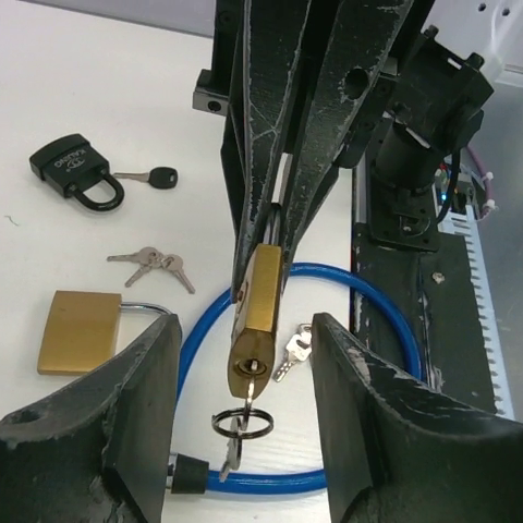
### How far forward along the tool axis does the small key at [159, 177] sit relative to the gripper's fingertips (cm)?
28.0 cm

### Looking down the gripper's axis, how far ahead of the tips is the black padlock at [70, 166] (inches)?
10.3 in

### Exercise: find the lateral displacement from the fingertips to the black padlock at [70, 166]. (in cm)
16.2 cm left

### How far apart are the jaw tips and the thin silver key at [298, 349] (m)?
0.232 m

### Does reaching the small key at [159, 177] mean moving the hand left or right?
left

